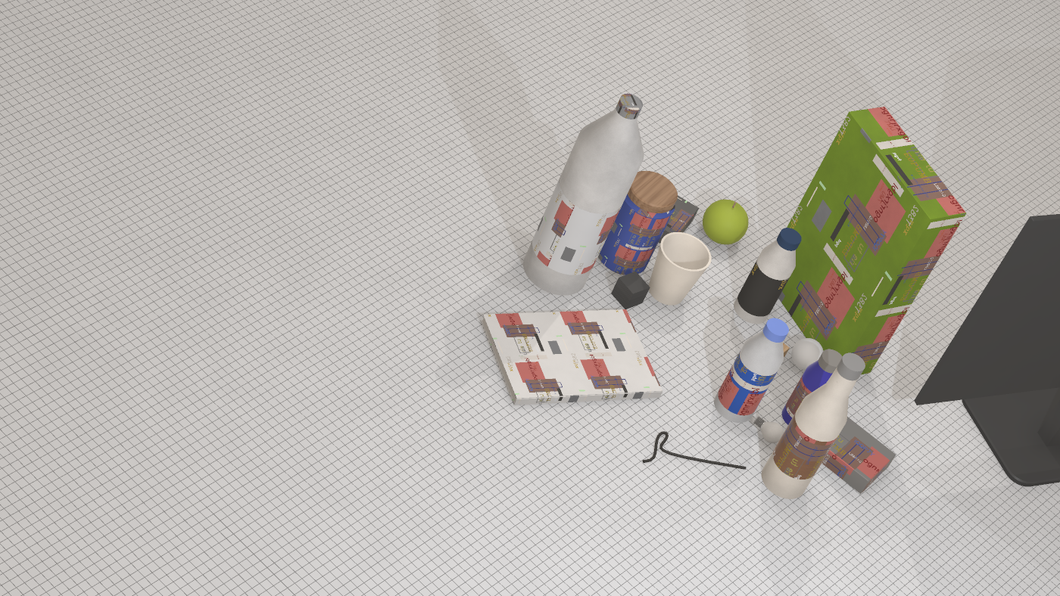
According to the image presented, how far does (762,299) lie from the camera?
3.350 metres

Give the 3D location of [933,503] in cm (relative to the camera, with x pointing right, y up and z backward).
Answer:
(52.3, -26.7, -325.2)

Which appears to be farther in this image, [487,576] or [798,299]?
[798,299]

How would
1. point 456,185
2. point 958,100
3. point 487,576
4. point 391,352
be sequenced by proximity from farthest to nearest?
point 958,100 → point 456,185 → point 391,352 → point 487,576

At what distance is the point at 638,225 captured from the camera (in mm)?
3299

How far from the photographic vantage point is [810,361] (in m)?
3.323

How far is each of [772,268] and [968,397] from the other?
0.306 meters

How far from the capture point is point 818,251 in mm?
3344

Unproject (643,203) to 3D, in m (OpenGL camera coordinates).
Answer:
(0.148, 0.123, -3.278)

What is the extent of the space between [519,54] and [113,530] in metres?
1.114

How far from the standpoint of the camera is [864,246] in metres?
3.262

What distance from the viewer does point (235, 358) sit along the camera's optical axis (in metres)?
3.051

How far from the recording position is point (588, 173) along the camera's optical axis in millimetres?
3159

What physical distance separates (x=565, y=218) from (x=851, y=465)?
0.484m

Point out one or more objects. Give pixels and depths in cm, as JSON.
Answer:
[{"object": "bottle", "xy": [752, 373], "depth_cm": 317.9}]

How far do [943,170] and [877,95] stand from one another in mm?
167

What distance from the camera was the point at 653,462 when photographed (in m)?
3.148
